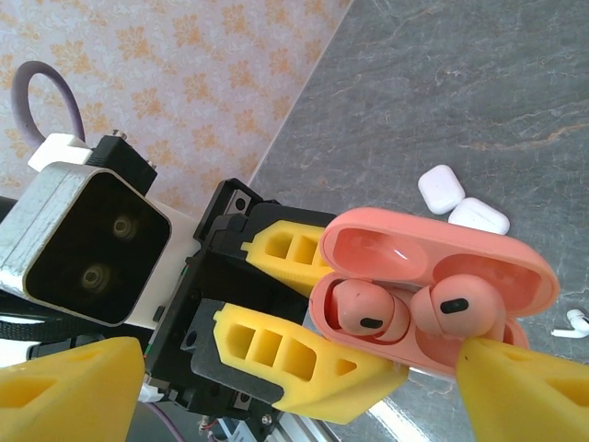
[request] With equal real widths, which would appear wider in the image: the white earbud near column 573, row 318 or the edge earbud near column 463, row 308?
[reply] the edge earbud
[request] If image x increased to the left instead, would the x of the edge earbud near column 463, row 308 minus the x of the white earbud near column 573, row 318 be positive or negative?
[reply] positive
[request] If I poke the salmon-pink case near column 401, row 252 on its left side, will it slide toward the centre of the photo?
[reply] no
